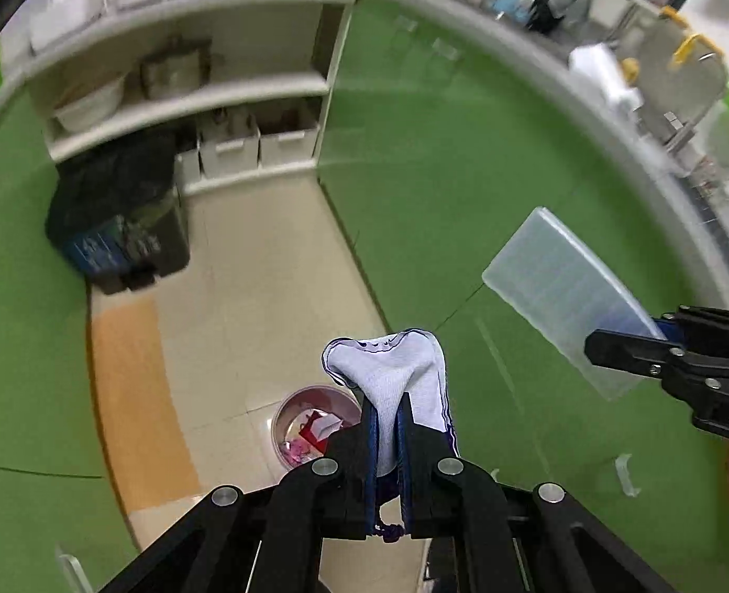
Q: Point <349, 347> is how far from point <475, 338>?
A. 0.499 m
B. 0.922 m
A: A
Q: Point <602, 113> is how far from point <471, 236>?
A. 0.545 m
B. 0.308 m
A: B
Q: Point <407, 426> is how far from point <650, 353>?
A. 0.199 m
B. 0.112 m
A: B
Q: depth from camera for point <178, 492>
A. 0.632 m
B. 2.858 m
C. 1.344 m
A: A
Q: I wonder if point <475, 338> is further away from the camera than point <407, 426>.
A. Yes
B. No
A: A
